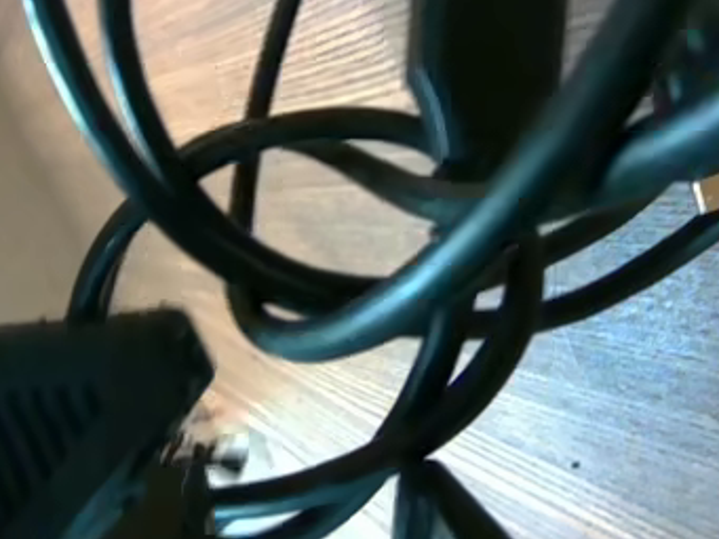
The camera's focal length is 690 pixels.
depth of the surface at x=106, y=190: 0.516 metres
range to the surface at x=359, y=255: 0.264 metres
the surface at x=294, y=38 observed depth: 0.224 metres
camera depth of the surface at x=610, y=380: 0.193 metres
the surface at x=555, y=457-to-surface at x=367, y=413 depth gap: 0.105 metres
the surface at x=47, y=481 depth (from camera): 0.112 metres
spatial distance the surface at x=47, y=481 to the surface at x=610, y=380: 0.145 metres
